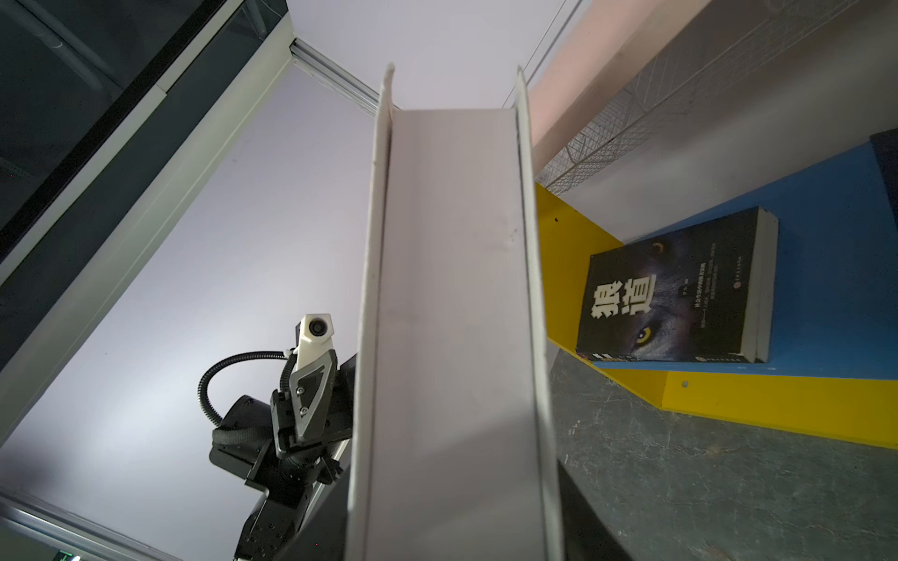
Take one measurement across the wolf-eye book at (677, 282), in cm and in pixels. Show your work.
Real span ≈ 15.0 cm
Edges: (677, 230), (677, 360)
Span in pixels = 360 - 230 = 130 px
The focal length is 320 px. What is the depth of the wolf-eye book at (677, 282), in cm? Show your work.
Depth = focal length · real span / span in pixels = 320 · 15.0 / 130 = 36.9 cm
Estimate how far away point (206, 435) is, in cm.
65.4
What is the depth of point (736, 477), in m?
0.358
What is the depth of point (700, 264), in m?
0.334
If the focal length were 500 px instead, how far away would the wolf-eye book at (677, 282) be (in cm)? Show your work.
Depth = focal length · real span / span in pixels = 500 · 15.0 / 130 = 57.7 cm
